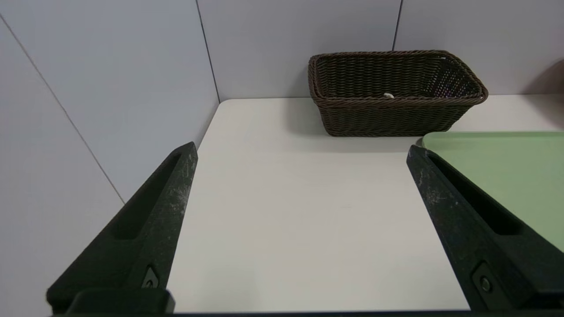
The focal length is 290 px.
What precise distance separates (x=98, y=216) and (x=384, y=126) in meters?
0.464

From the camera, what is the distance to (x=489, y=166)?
1.539ft

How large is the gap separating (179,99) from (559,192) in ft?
2.038

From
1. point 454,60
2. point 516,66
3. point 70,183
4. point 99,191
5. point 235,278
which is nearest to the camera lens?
point 70,183

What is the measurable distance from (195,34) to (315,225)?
437 mm

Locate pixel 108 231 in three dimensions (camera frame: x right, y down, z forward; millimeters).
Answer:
(-46, 19, 75)

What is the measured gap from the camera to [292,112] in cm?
64.1

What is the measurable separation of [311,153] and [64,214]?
37.5cm

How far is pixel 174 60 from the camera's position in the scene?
480 mm

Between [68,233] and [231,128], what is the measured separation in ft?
1.238

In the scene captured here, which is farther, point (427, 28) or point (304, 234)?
point (427, 28)

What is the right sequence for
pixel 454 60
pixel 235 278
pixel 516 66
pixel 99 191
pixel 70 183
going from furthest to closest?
1. pixel 516 66
2. pixel 454 60
3. pixel 235 278
4. pixel 99 191
5. pixel 70 183

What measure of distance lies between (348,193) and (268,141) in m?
0.200

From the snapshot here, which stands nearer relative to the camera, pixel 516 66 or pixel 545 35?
pixel 545 35

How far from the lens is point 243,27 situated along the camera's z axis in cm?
59.1

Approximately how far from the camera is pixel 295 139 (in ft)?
1.853

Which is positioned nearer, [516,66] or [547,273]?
[547,273]

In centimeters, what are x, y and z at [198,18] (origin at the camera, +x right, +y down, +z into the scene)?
(-16.8, -28.9, 57.5)

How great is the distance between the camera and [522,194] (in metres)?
0.420

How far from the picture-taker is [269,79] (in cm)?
66.6

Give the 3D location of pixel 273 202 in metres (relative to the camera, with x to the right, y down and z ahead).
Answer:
(-0.013, 0.066, 0.445)

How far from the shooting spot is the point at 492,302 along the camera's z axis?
0.243 ft

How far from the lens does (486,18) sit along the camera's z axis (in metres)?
0.542
